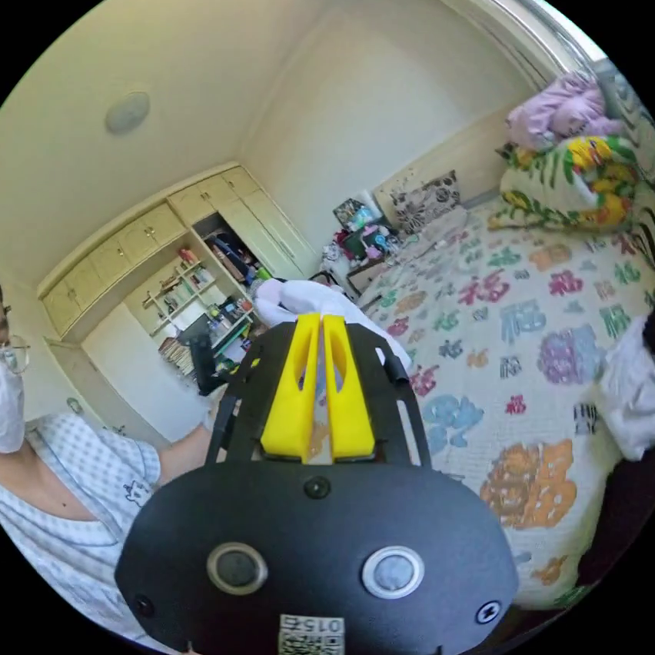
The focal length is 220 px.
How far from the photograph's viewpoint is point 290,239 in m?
3.389

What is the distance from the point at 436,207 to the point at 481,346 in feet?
5.565

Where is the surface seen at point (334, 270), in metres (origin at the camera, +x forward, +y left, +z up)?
(2.763, -0.085, 0.747)

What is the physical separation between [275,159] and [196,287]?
2302mm

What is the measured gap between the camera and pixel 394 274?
1.703 m

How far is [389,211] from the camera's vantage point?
2159mm

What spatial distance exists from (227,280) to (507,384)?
10.725ft

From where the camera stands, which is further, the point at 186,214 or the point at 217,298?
the point at 217,298

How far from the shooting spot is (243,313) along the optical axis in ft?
9.902

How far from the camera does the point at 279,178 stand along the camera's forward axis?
2.825 m

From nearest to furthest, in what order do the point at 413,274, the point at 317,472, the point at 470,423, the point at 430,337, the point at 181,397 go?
1. the point at 317,472
2. the point at 470,423
3. the point at 430,337
4. the point at 413,274
5. the point at 181,397

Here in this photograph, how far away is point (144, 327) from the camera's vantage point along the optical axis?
8.522ft

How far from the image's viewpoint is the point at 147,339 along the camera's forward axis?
101.25 inches

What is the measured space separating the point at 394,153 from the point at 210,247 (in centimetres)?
274.5

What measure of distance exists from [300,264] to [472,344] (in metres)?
3.144

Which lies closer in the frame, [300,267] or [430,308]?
[430,308]

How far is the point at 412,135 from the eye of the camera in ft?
5.174

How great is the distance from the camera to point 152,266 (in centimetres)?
250.1

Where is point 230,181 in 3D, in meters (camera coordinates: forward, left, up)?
(2.776, 1.548, 2.316)

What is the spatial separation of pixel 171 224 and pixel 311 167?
6.997 ft

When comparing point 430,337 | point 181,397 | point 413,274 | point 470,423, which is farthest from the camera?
point 181,397

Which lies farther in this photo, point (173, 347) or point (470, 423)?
point (173, 347)

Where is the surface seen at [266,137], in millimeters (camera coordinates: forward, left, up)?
(2326, 874, 2746)
